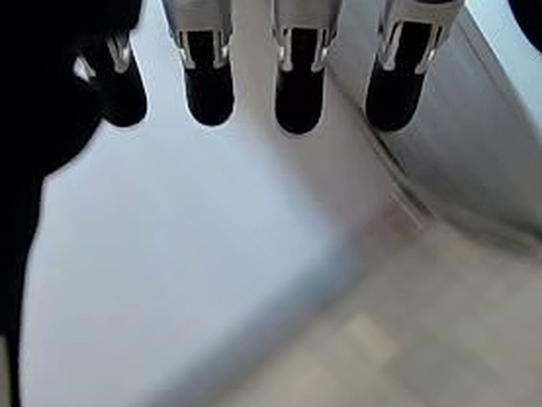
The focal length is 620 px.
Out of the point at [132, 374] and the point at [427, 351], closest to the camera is the point at [427, 351].
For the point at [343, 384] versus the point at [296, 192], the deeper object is the point at [296, 192].
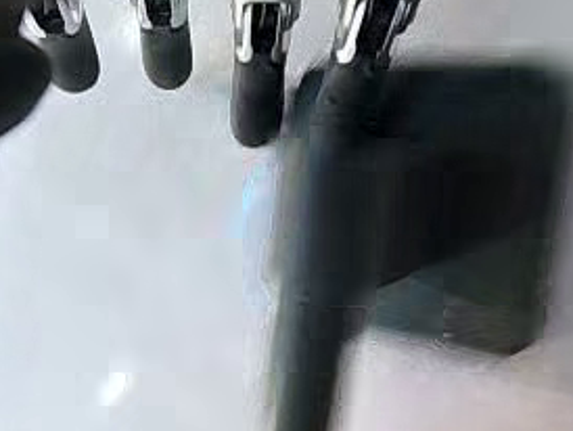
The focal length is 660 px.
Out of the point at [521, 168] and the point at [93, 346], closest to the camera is the point at [521, 168].
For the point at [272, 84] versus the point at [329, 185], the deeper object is the point at [272, 84].
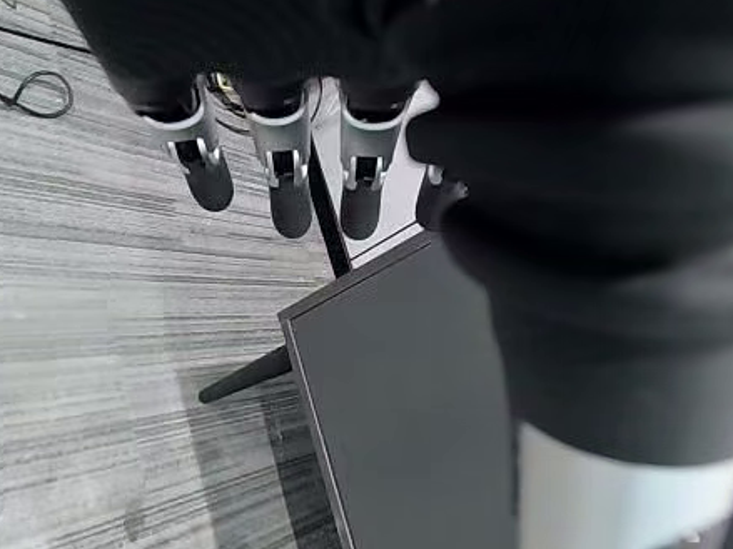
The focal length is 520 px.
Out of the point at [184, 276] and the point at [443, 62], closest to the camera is the point at [443, 62].
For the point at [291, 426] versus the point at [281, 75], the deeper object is the point at [291, 426].
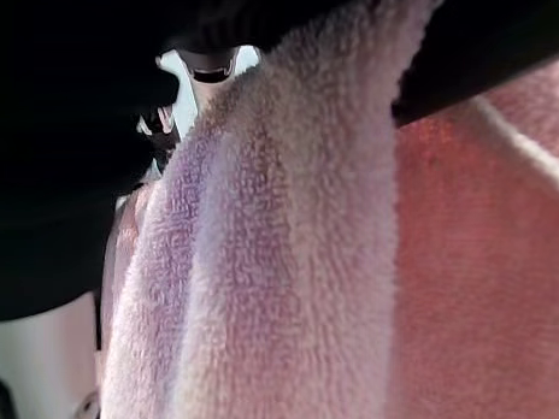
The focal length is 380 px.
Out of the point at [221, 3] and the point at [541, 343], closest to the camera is the point at [221, 3].
